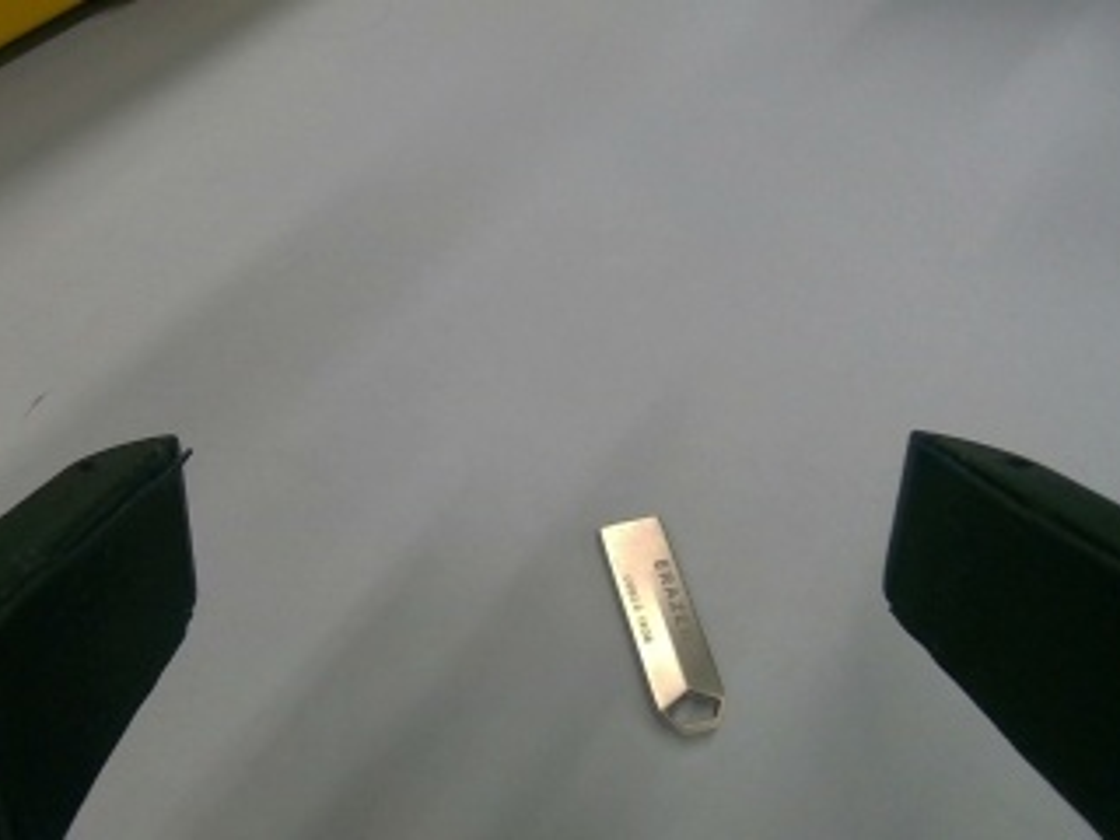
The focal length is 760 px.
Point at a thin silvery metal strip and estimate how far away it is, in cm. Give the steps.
Location: (677, 659)
Opposite edges: (630, 522), (700, 731)
Size in the image = √((700 - 630)² + (731 - 522)²) = 220 px
Real size ≈ 3.8 cm
Depth = focal length · real size / size in the image = 760 · 3.8 / 220 = 13.1 cm
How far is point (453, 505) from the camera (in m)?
0.150
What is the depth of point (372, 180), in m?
0.198
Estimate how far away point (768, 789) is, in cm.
12.3
